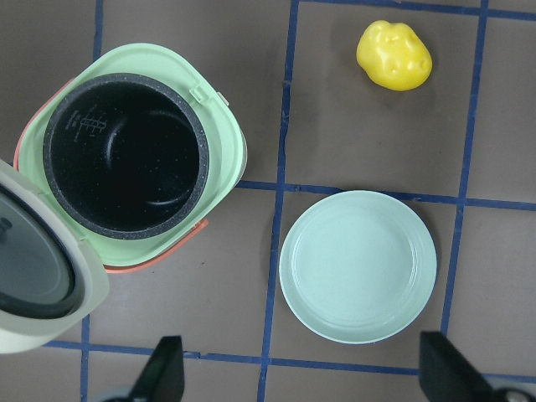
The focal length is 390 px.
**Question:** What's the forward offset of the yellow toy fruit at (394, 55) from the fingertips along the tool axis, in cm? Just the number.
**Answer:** 30.3

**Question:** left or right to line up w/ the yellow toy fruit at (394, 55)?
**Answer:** right

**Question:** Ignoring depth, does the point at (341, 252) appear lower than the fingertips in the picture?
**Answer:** no

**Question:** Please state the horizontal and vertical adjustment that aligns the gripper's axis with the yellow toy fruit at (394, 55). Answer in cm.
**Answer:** right by 13.0, up by 19.8

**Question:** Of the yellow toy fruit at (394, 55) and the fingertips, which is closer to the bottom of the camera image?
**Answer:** the fingertips

